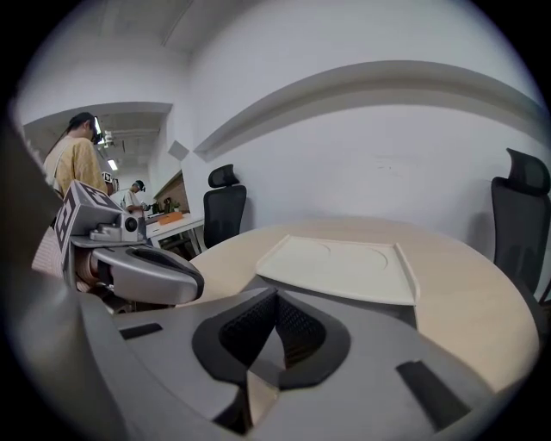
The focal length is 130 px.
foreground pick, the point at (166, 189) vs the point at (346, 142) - The point at (346, 142)
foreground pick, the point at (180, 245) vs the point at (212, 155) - The point at (180, 245)
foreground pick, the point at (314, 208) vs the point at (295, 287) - The point at (295, 287)
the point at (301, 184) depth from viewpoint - 781 mm
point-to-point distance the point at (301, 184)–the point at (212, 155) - 1051 mm
